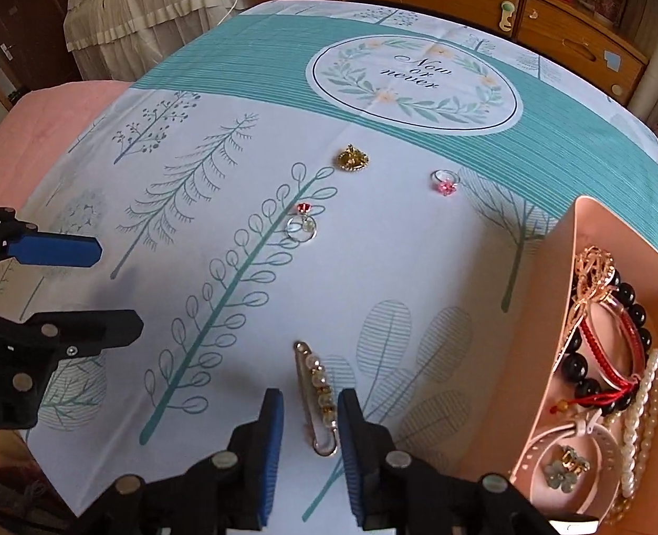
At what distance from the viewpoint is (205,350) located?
0.15 meters

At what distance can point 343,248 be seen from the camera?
170 millimetres

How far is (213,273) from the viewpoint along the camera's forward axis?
0.17m

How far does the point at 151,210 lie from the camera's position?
0.646 feet

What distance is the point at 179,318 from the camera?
0.16m

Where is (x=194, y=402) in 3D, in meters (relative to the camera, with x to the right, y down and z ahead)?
(-0.066, 0.065, 0.137)

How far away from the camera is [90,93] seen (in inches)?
24.89

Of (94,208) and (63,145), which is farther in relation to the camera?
(63,145)

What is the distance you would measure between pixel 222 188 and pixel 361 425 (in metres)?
0.17

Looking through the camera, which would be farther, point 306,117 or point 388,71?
point 388,71

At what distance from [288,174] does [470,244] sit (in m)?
0.12

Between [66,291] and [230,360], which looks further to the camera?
[66,291]

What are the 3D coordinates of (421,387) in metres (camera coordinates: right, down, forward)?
(0.043, 0.053, 0.135)

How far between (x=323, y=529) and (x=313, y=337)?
92 millimetres

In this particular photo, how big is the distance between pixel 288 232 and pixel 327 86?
0.16 m

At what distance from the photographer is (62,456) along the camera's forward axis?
12.0 centimetres

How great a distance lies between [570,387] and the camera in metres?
0.12

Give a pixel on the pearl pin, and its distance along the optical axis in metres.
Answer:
(316, 394), 0.136 metres
